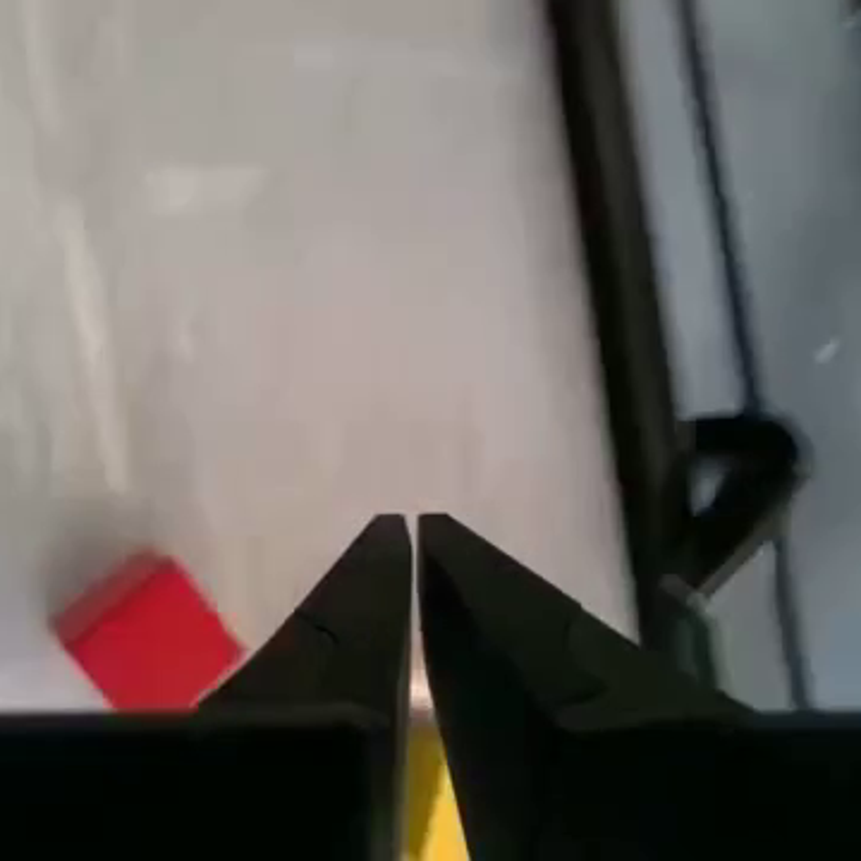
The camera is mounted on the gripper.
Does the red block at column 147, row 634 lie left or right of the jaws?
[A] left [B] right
A
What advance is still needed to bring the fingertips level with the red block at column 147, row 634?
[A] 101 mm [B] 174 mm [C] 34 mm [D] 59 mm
D
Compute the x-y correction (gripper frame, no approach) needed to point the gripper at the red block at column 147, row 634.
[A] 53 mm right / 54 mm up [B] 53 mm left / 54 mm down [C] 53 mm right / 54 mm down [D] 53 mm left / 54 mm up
B
